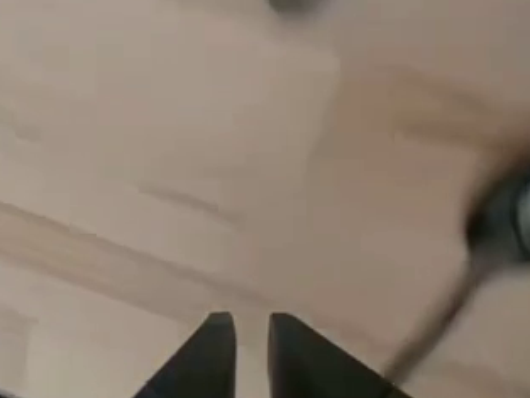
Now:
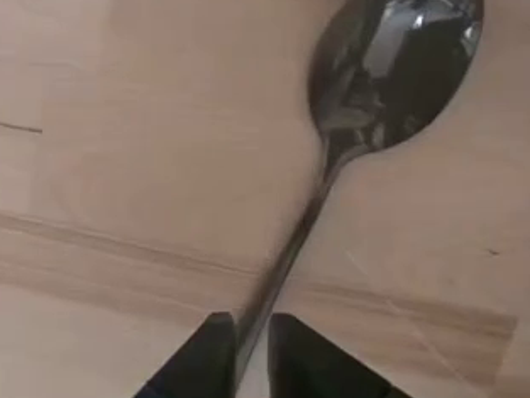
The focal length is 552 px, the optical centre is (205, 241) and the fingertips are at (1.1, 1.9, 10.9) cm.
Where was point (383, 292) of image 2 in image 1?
[504, 380]
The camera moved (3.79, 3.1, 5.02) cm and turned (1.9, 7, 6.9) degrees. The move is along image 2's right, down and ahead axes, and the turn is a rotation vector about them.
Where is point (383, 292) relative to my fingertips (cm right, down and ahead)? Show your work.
Same point in image 1: (504, 380)
Lens distortion: small
Without the rotation = (504, 380) rotated by (-1.9, -7, -6.9) degrees = (438, 360)
Disparity in y = 360 − 292 = 68 px
Pixels from centre = 360 − 241 = 119 px
Depth = (focal length × move down − pixels from centre × move ahead) / disparity = (552 × 3.1 − 119 × 5.02) / 68 = (1711.2 − 597.38) / 68 = 1113.82 / 68 = 16.4 cm
Right of the camera = (x − centre x) × depth / focal length = (383 − 205) × 16.4 / 552 = 5.3 cm
Down from the camera = (y − centre y) × depth / focal length = (292 − 241) × 16.4 / 552 = 1.5 cm
From the fingertips = (right, down, depth) − fingertips = (5.3, 1.5, 16.4) − (1.1, 1.9, 10.9) = (4.2, -0.4, 5.5) cm
Is that point where the fingertips would close? no
